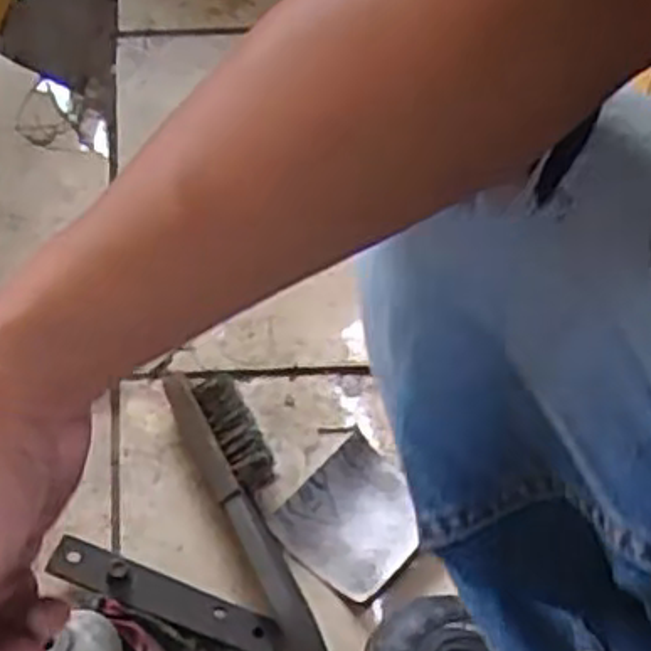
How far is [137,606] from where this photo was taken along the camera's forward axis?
2.124 feet

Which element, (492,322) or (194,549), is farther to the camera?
(194,549)

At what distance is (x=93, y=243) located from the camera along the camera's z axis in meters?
0.30

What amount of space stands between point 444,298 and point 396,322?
0.067 feet

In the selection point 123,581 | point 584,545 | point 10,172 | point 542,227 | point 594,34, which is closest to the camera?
point 594,34

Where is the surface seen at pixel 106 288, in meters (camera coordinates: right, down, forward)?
(-0.066, -0.011, 0.304)

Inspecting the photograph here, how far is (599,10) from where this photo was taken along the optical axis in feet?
0.91

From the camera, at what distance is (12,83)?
936 millimetres

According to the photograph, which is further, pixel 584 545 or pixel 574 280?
pixel 584 545

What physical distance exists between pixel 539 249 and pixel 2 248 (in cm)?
57.5

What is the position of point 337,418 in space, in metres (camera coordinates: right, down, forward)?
(0.008, 0.070, 0.774)

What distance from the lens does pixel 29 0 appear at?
1.02m

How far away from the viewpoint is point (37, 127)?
913mm

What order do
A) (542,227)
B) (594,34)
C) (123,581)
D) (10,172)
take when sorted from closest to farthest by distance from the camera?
1. (594,34)
2. (542,227)
3. (123,581)
4. (10,172)

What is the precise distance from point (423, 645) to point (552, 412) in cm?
29.9

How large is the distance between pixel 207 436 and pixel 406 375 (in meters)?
0.35

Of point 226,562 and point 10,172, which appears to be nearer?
point 226,562

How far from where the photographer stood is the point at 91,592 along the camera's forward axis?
0.65 meters

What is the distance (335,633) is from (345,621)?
0.034 feet

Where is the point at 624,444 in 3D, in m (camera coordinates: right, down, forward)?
(0.100, 0.041, 0.359)

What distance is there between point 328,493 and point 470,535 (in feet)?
1.10

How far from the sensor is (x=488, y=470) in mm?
392

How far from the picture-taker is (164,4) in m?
1.03
